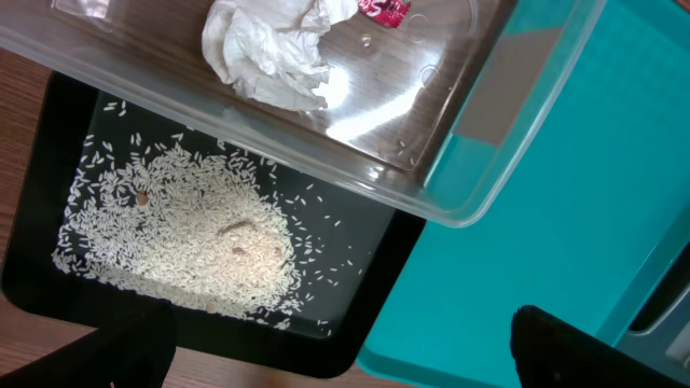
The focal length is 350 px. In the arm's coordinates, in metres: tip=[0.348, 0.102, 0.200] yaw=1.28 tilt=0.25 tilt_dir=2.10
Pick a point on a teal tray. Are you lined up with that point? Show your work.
Teal tray: at (576, 241)
Going straight down, the gripper lands at: (303, 170)
Gap right in the image ≈ 0.280 m
Gap up in the image ≈ -0.083 m
Image right, in the arm's axes = (cos(yaw), sin(yaw)) = (cos(1.28), sin(1.28)) = (0.287, 0.958)
Image up, in the arm's axes = (-sin(yaw), cos(yaw)) = (-0.958, 0.287)
Move = gap right × image right + gap up × image up = 0.280 × (0.287, 0.958) + (-0.083) × (-0.958, 0.287) = (0.160, 0.244) m
Goal = tip + move = (0.348, 0.102) + (0.160, 0.244) = (0.508, 0.346) m
Length of the move = √(0.160² + 0.244²) = 0.292 m
Lined up (within 0.02 m)? 0.292 ≥ 0.02, so no
